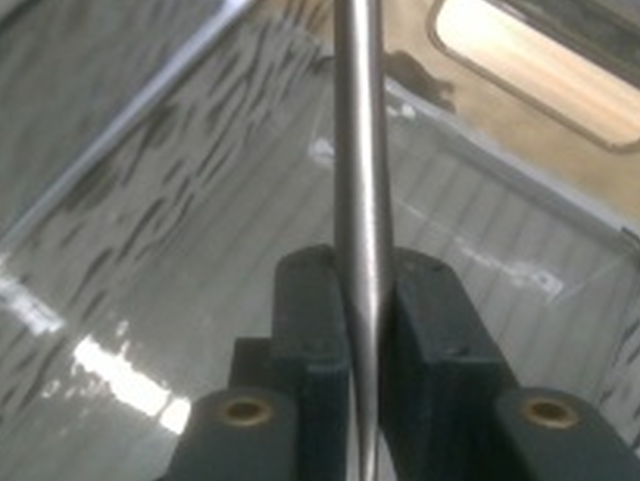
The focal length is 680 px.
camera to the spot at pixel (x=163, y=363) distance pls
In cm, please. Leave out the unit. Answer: 20.1
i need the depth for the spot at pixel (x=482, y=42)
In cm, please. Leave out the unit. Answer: 23.4
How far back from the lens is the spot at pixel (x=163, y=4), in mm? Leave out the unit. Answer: 224
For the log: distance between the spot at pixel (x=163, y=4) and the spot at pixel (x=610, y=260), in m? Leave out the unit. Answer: 0.184
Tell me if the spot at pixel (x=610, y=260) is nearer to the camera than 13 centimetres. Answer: No.
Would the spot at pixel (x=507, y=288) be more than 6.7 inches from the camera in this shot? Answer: Yes.
